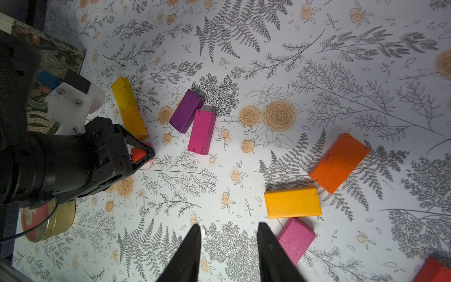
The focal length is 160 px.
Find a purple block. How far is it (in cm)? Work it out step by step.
Pixel: (191, 102)
Edges: (175, 128), (196, 95)
Span in pixels = √((196 − 175)² + (128 − 95)²) = 39 px
Physical span ≈ 5.8 cm
Depth = focal length × physical span ÷ span in pixels = 160 × 5.8 ÷ 39 = 23.8 cm
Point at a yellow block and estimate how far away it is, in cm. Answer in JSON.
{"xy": [295, 202], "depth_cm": 18.6}
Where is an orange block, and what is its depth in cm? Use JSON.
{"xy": [346, 153], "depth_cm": 17.3}
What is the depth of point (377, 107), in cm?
17.9
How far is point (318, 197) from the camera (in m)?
0.179
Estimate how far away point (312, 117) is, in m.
0.200
